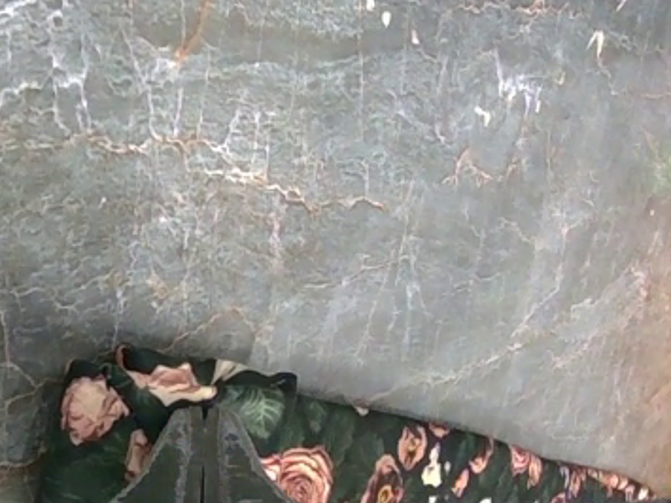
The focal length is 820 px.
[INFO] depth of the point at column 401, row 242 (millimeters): 223
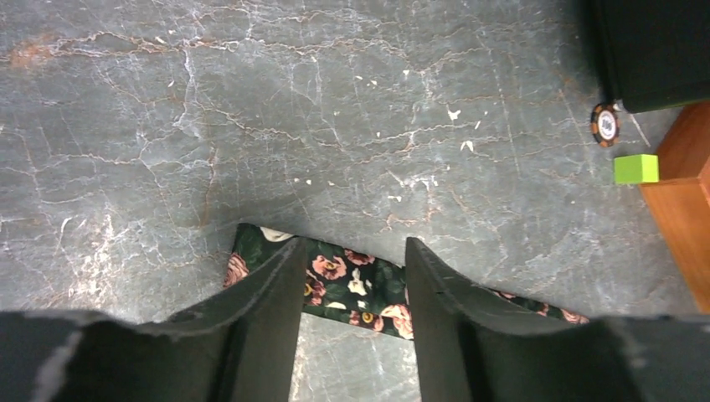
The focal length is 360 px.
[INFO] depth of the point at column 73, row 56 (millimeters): 162
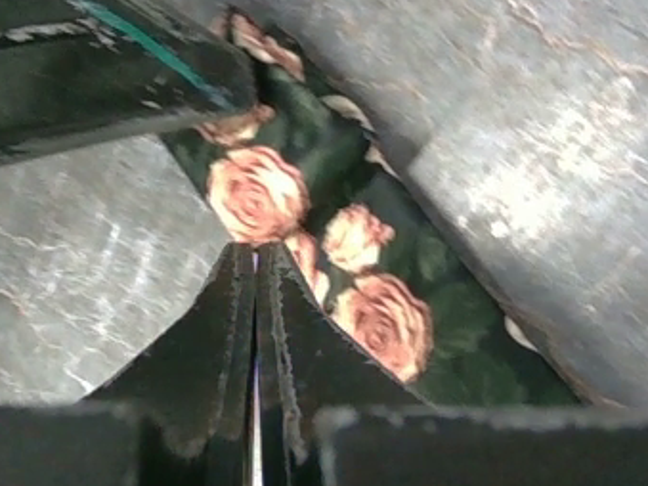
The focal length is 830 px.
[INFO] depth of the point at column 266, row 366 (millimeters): 91
